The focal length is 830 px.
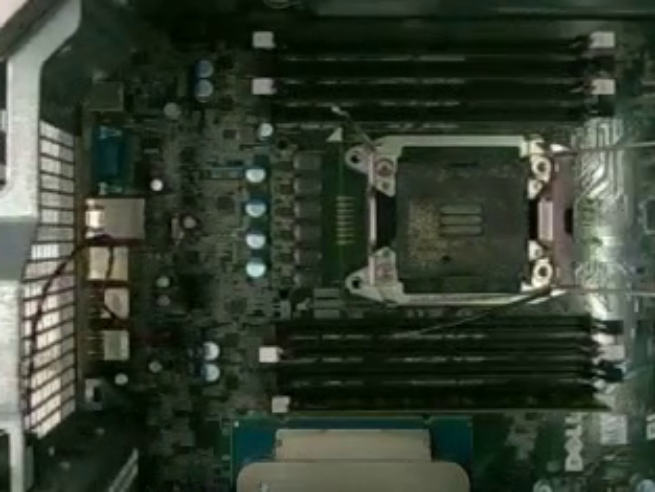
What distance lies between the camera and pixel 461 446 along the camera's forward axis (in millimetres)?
161

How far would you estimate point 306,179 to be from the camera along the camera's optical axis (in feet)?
1.206

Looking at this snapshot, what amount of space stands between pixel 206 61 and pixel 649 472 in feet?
0.889

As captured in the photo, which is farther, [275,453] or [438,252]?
[438,252]

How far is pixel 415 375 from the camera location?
37.5 cm

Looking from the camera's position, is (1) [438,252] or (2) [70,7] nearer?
(2) [70,7]

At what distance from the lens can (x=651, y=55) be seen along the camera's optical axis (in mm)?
379

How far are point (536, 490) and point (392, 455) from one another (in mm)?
247

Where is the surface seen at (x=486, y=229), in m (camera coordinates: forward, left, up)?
(0.373, -0.071, 0.008)

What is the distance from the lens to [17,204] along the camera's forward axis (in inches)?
9.17

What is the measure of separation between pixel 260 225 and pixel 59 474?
13.8cm

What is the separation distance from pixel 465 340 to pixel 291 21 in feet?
0.532

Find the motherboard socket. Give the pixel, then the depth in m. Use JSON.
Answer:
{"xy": [457, 222], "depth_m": 0.374}

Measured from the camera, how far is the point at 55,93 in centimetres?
28.4

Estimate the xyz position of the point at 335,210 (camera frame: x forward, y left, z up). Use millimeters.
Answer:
(373, -4, 16)

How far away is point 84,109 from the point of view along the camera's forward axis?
342mm

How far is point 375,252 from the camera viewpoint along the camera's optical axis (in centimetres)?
37.2

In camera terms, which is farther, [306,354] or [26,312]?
[306,354]
